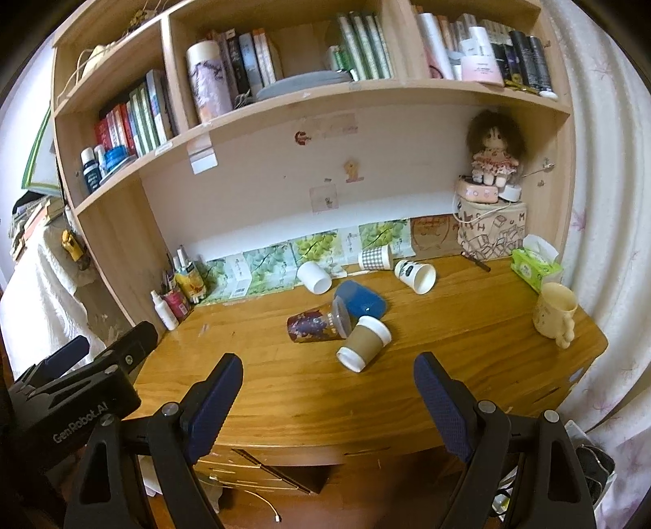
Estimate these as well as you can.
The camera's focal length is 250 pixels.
<question>Hooking the green tissue box located at (535, 267) and towing it leftward across the picture would take it which way, away from the centre or toward the centre?</question>
<answer>toward the centre</answer>
<question>Once the picture is rotated 180 degrees, which would have the smaller top-origin y pixel value, the checked cup located at (374, 257) or the white lid?</question>
<answer>the white lid</answer>
<question>Which side of the frame, right or left, would you cut away to lose the white printed cup located at (416, 275) while keeping the dark patterned cup located at (313, 326)?</question>
<answer>right</answer>
